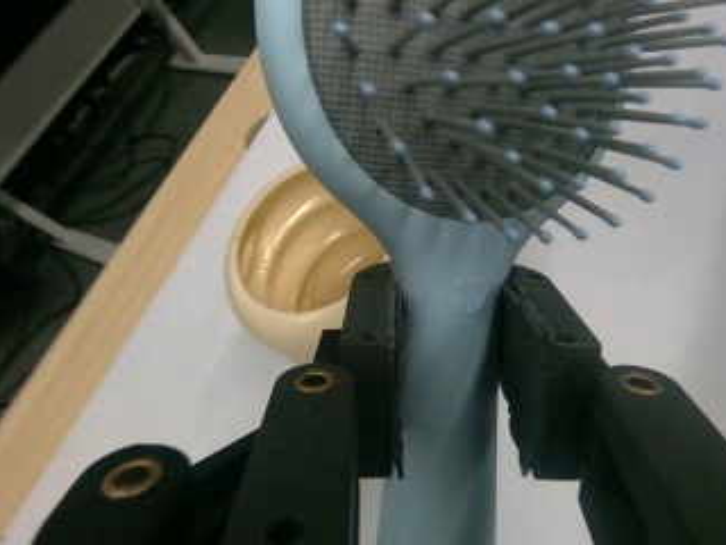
How far into the scene is point column 89, row 400, counting from the camera?
[1] 0.35 m [2] 0.22 m
1
what is distance of point column 377, row 155 to the camera
[1] 0.04 m [2] 0.08 m
2
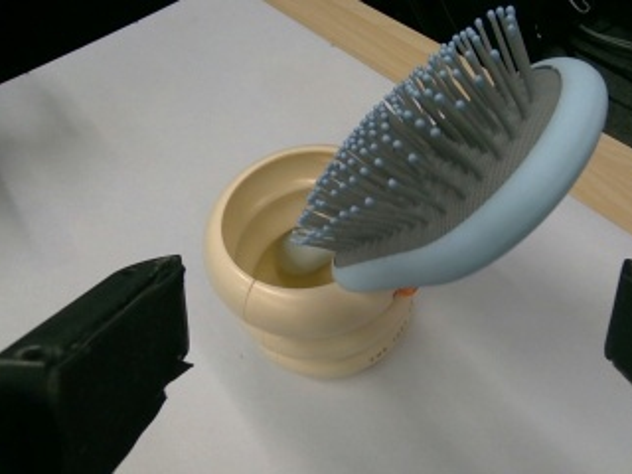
How far into the scene is point column 239, row 56, counting from the camera?
[1] 0.44 m [2] 0.20 m
1
what is distance of point column 528, row 316 to the camera
[1] 0.25 m [2] 0.12 m [3] 0.17 m [4] 0.08 m
1
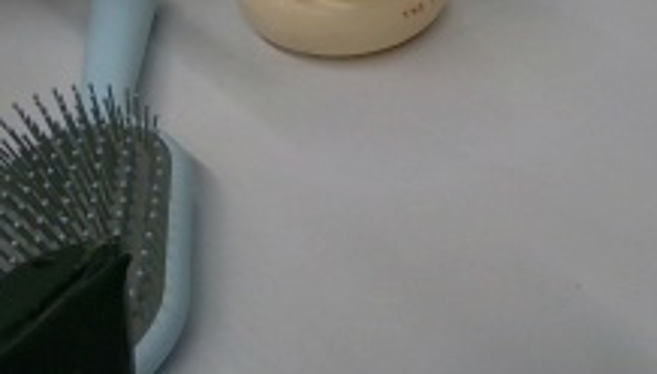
How far into the scene is point column 203, row 16, counting from the camera?
[1] 1.16 m [2] 0.34 m [3] 0.63 m
2
what is distance of point column 55, row 110 to the camera
[1] 0.05 m [2] 0.09 m [3] 0.29 m [4] 0.16 m
3
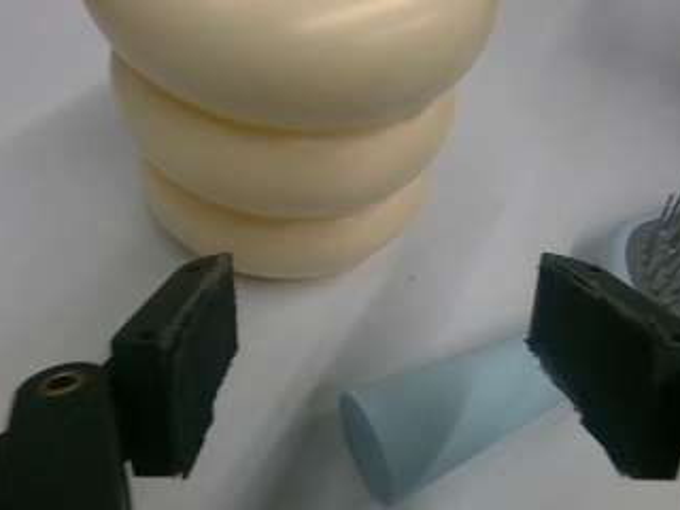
How far into the scene is point column 443, row 392, counting from the camera?
[1] 0.12 m [2] 0.06 m [3] 0.24 m
1
what is distance of point column 483, row 292 to the camera
[1] 0.25 m [2] 0.17 m
2
